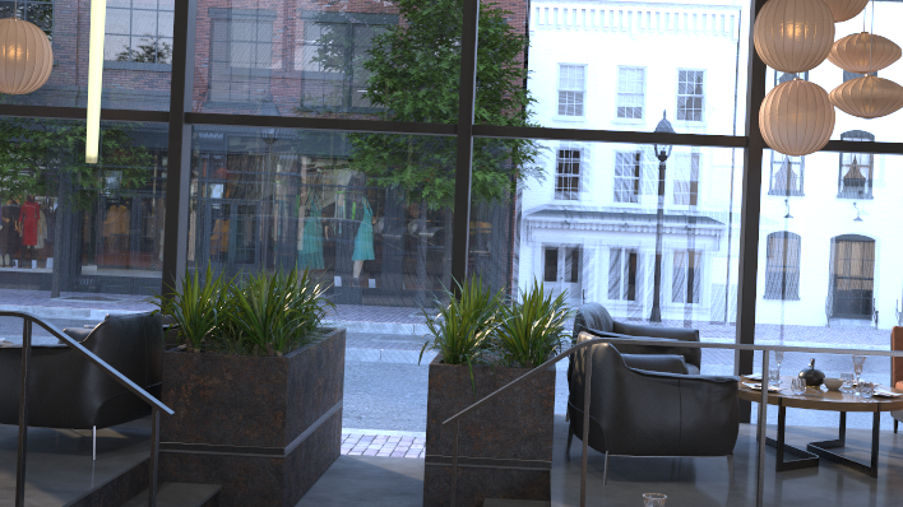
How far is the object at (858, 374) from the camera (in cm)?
658.6
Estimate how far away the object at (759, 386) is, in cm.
661.0
